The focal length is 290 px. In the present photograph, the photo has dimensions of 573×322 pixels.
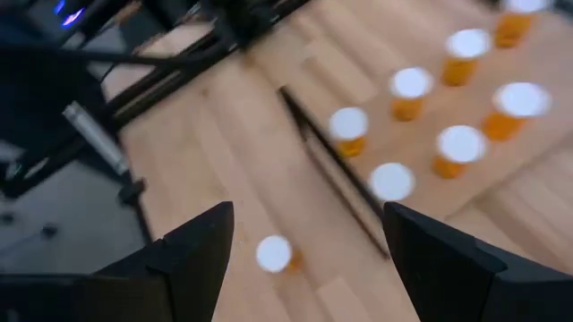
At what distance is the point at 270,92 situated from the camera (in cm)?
56.4

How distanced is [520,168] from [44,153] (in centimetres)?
88.0

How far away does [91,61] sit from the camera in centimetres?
50.5

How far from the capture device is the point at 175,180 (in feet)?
1.78

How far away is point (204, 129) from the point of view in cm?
57.3

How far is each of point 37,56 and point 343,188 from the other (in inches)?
20.42

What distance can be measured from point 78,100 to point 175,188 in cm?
25.3

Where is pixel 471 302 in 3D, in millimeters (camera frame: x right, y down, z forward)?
(42, 31, 64)

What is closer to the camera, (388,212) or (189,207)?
(388,212)

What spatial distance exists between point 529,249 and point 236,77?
551mm

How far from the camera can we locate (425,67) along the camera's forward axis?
0.45 meters

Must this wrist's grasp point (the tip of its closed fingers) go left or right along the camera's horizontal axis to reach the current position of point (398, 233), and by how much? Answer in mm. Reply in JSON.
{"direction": "right", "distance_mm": 27}

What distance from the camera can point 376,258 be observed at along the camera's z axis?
0.40 m

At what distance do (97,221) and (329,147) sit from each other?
1.631 ft

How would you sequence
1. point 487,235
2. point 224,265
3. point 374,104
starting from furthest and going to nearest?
point 374,104
point 487,235
point 224,265

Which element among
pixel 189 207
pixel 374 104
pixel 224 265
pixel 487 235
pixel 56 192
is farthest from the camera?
pixel 56 192

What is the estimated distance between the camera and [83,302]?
3.7 cm

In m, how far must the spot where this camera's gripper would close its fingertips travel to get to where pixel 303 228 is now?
0.34

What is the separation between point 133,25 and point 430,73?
0.75m

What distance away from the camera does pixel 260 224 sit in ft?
1.52

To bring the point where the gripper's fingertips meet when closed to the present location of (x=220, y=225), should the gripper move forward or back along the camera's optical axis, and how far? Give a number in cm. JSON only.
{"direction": "back", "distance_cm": 2.0}

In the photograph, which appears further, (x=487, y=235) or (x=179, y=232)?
(x=487, y=235)

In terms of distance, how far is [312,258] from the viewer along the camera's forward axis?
423 mm

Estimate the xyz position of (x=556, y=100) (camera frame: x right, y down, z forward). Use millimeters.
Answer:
(355, -81, 377)

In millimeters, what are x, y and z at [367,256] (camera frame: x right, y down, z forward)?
(116, 131, 405)

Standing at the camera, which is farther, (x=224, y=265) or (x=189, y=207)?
(x=189, y=207)

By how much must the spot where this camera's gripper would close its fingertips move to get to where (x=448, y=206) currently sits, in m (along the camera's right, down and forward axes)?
(0.195, 0.036, 0.252)
